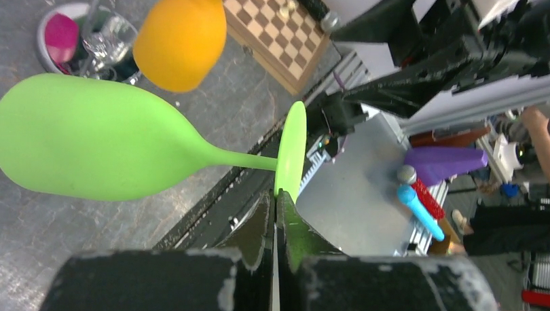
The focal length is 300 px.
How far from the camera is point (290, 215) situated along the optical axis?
0.345 ft

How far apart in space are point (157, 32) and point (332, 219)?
534mm

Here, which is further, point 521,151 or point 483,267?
point 483,267

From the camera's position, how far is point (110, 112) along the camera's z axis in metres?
0.14

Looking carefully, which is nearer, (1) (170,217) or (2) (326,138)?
(1) (170,217)

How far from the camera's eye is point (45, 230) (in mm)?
388

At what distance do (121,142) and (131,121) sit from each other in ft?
0.04

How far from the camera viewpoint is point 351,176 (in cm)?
73.8

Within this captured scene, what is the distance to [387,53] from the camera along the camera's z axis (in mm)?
805

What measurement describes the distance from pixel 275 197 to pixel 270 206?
0.51 inches

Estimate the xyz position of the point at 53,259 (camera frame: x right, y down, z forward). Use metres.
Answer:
(-0.292, 0.136, 0.387)

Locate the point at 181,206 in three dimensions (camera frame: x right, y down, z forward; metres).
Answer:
(-0.156, 0.085, 0.492)

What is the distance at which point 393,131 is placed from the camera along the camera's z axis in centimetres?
87.7

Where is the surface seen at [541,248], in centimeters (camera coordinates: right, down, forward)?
(238.4, 83.6, 254.9)

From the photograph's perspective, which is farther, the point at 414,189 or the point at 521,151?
the point at 521,151

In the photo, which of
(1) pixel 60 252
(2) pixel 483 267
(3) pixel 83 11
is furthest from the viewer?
(2) pixel 483 267

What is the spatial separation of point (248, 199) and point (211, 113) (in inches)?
6.99

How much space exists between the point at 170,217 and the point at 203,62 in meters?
0.28

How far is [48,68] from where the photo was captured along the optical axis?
0.42m

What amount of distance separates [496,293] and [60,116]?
380.6cm

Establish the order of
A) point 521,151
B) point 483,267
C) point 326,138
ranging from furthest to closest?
point 483,267 > point 521,151 > point 326,138

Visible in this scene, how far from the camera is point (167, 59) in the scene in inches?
11.40

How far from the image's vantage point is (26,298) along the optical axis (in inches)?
14.43
